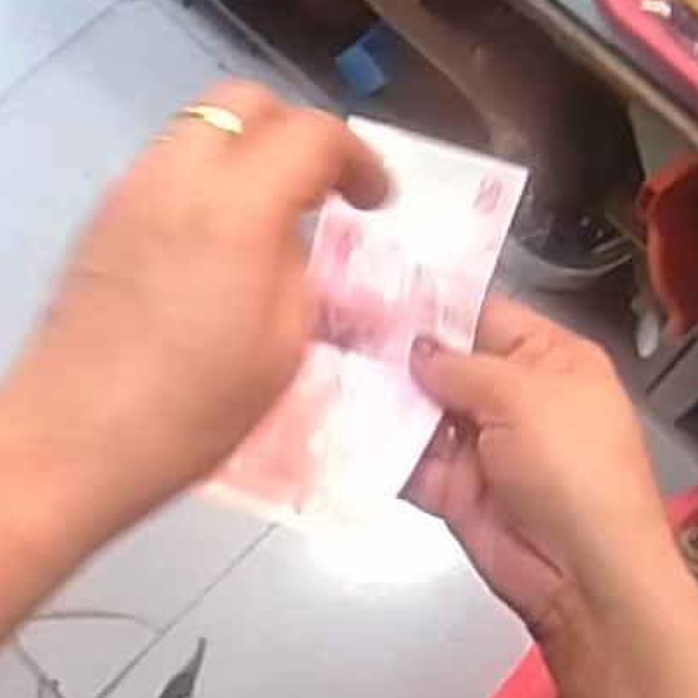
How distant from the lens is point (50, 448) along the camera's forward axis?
0.28m

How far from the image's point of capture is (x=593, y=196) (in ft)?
3.61

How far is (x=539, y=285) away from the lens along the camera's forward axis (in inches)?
47.95

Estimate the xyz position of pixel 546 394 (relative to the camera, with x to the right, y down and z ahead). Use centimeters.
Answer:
(6.0, 1.4, 36.0)

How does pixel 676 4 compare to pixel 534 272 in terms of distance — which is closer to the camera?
pixel 676 4

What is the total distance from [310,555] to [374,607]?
0.263 ft

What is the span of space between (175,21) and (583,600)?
3.686 feet

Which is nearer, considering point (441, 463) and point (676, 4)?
point (441, 463)

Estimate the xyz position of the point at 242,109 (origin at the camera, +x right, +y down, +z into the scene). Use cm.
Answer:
(-2.9, -6.5, 31.7)

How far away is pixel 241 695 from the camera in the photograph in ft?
3.84

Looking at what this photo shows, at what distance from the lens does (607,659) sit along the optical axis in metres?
0.34

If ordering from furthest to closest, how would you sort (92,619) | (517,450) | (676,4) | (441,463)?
(92,619)
(676,4)
(441,463)
(517,450)

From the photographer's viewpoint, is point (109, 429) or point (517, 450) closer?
point (109, 429)

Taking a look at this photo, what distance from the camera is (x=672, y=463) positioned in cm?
121.2

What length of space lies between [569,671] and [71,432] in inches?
6.67

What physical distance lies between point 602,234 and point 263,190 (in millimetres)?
865

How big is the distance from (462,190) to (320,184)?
106 millimetres

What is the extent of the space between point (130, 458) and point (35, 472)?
22 mm

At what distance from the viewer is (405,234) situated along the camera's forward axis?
41.1cm

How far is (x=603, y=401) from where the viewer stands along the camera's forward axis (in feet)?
1.19

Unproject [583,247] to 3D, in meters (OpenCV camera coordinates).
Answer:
(0.226, -0.098, 1.135)

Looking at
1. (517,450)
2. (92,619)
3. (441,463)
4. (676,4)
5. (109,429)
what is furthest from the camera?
(92,619)

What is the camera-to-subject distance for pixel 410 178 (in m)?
0.41
